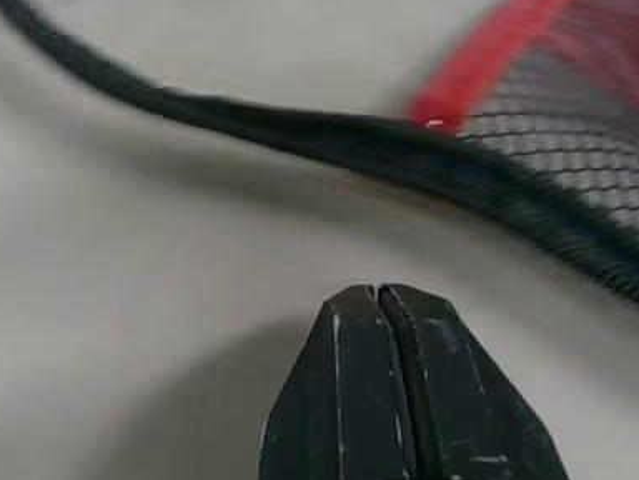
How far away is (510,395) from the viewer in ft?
0.23

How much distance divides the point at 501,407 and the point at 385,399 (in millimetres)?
12

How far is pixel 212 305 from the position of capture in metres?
0.11

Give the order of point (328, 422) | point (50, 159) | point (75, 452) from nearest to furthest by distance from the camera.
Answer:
point (328, 422)
point (75, 452)
point (50, 159)

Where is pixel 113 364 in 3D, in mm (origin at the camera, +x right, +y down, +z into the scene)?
(-33, 20, 106)

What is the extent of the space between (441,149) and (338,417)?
6.1 centimetres

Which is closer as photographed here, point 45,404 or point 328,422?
point 328,422

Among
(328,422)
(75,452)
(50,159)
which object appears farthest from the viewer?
(50,159)

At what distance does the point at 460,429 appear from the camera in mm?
63

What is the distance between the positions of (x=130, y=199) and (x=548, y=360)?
0.08 meters

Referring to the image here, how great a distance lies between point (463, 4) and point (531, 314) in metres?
0.09

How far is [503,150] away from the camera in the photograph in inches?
4.68

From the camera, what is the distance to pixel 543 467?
0.202 feet

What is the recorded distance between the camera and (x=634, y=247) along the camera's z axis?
4.24 inches

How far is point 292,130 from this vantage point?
119 mm

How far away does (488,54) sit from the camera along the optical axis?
140 mm

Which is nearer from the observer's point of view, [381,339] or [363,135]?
[381,339]

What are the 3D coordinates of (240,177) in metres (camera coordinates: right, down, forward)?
(-0.015, -0.012, 0.123)

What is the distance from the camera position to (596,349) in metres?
0.11

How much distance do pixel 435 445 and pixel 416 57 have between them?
0.350ft

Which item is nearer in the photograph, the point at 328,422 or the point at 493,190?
the point at 328,422

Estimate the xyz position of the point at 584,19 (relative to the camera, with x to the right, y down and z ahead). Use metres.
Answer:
(0.063, -0.052, 0.155)

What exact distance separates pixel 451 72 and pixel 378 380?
0.08 m
